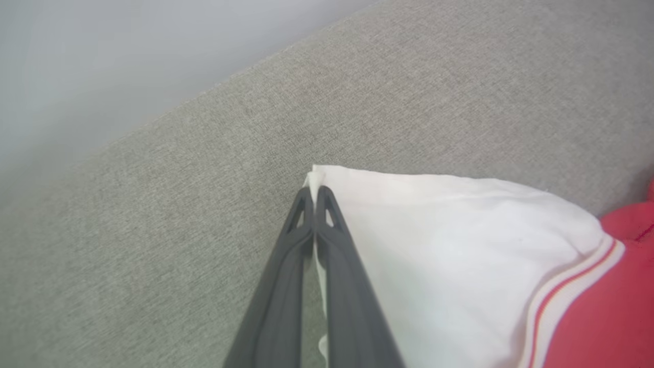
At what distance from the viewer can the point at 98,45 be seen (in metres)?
0.219

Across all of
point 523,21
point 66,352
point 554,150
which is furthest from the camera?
point 523,21

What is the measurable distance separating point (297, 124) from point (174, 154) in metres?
0.079

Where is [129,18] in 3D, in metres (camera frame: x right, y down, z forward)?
(-0.176, -0.139, 0.213)

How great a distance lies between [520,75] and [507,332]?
0.161 meters

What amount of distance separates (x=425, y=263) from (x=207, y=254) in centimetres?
11.3

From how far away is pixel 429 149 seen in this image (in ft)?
0.492

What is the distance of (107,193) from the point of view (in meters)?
0.146

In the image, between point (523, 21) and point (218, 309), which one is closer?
point (218, 309)

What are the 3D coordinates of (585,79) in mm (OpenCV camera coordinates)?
(181, -67, 168)

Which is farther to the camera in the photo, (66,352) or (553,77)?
(553,77)

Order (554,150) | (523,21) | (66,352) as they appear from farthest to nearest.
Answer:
1. (523,21)
2. (554,150)
3. (66,352)

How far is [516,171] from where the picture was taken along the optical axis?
0.474 feet

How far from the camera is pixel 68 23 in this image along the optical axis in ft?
0.629

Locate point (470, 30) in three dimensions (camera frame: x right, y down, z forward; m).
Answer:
(0.108, -0.110, 0.187)

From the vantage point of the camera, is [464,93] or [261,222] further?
[464,93]

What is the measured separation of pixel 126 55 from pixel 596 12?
0.428m

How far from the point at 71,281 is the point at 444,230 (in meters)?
0.203

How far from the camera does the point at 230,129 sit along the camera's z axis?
160 millimetres

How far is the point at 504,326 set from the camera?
11.9 cm

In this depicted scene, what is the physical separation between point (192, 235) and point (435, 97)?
0.554 ft

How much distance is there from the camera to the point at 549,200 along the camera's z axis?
0.137 metres

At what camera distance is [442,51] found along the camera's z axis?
179 mm
